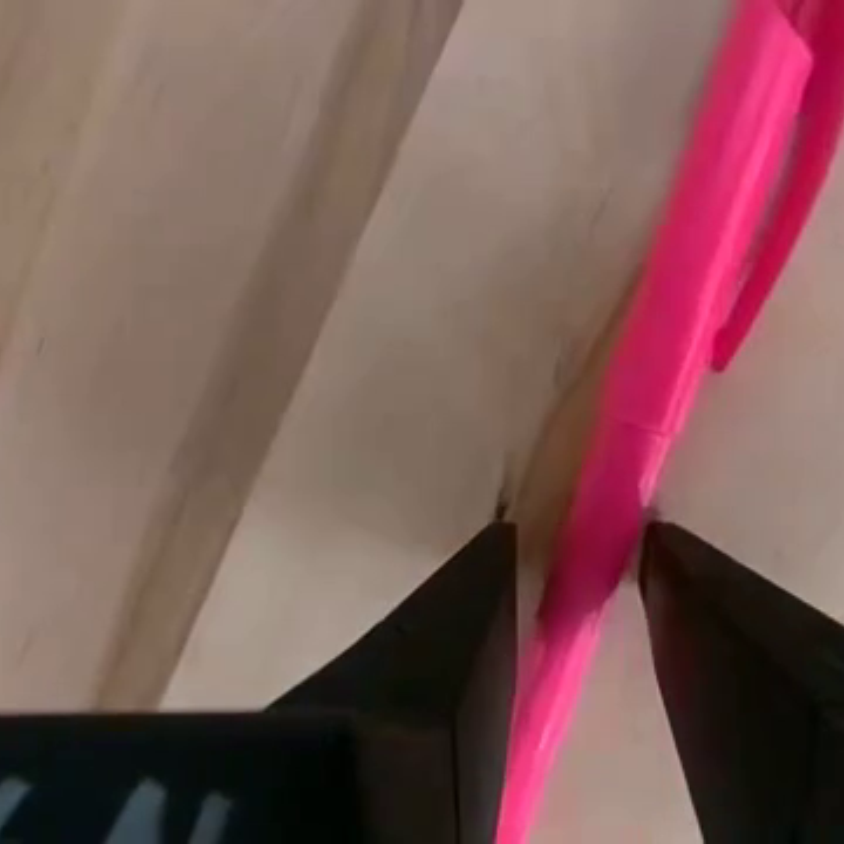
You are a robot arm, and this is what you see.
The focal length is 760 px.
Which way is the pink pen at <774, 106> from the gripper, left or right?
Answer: right
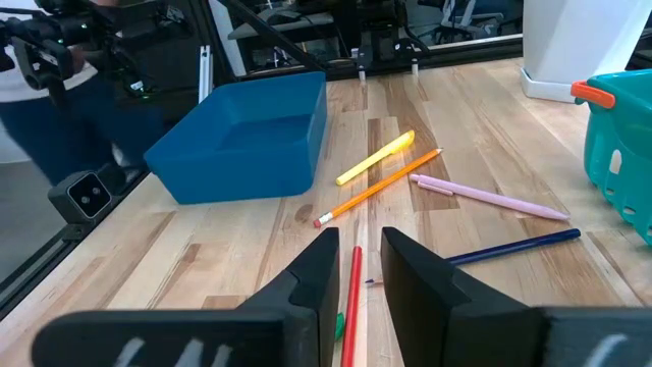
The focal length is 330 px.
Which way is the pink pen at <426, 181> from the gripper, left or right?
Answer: right
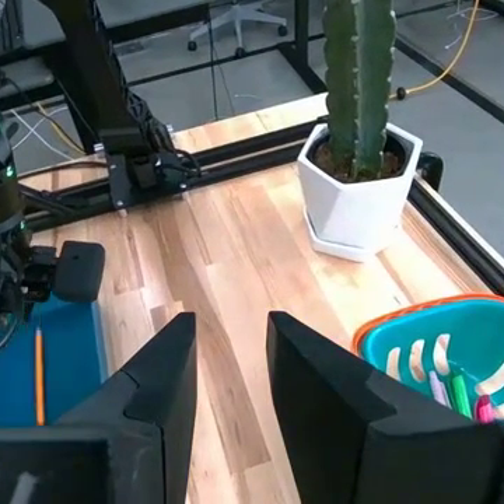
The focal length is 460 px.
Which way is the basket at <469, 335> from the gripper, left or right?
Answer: right
